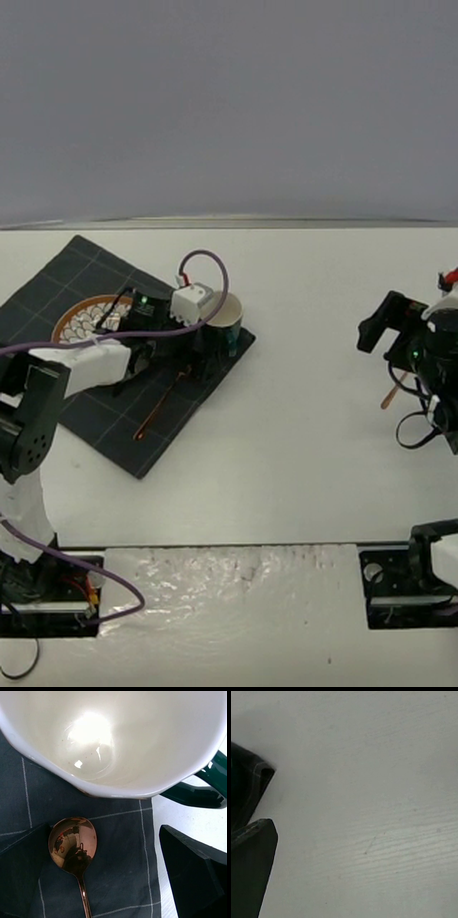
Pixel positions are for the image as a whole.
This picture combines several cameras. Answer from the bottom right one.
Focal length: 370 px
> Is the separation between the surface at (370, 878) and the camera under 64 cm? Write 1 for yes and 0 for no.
1
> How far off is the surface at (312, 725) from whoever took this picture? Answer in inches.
Looking through the camera, the surface at (312, 725) is about 16.2 in away.
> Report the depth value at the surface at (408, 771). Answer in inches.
The surface at (408, 771) is at a depth of 13.8 in.
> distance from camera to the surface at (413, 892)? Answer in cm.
The surface at (413, 892) has a depth from the camera of 33.1 cm.
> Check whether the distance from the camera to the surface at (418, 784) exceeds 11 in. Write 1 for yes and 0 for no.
1
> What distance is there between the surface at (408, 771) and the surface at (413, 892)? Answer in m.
The real-world distance between the surface at (408, 771) and the surface at (413, 892) is approximately 0.112 m.
